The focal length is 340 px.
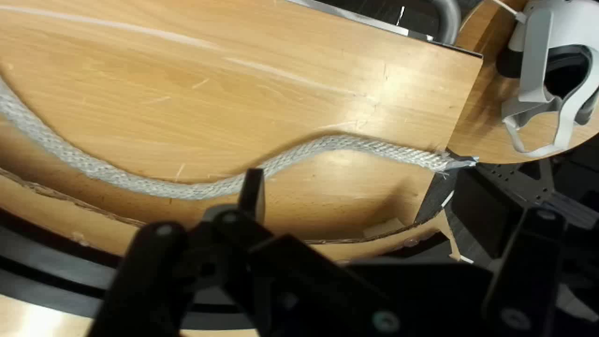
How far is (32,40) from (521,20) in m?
0.590

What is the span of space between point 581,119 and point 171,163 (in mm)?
609

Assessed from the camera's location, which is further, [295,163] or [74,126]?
[295,163]

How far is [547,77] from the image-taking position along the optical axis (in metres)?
0.514

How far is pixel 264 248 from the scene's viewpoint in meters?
0.091

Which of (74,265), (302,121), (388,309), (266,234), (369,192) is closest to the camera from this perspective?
(388,309)

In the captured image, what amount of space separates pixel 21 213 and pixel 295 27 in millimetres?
298

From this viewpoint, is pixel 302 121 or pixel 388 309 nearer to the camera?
pixel 388 309

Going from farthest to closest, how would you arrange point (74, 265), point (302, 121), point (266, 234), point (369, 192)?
point (369, 192)
point (302, 121)
point (74, 265)
point (266, 234)

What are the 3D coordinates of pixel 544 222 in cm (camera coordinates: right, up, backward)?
(7.9, -1.7, -11.2)

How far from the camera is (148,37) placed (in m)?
0.309

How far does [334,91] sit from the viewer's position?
0.380 m

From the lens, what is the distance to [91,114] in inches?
12.73

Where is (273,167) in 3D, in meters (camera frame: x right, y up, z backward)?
(-0.031, 0.003, -0.387)

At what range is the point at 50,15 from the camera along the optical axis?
28.3 cm

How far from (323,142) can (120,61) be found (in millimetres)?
215

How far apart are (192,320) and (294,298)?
1.087 feet

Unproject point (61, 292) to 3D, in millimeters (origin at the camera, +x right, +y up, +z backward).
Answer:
(-221, -113, -318)

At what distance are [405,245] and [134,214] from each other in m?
0.324

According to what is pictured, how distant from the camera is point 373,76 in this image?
0.385 m

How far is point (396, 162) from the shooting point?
1.466 feet

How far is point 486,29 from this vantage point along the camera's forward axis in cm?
51.7
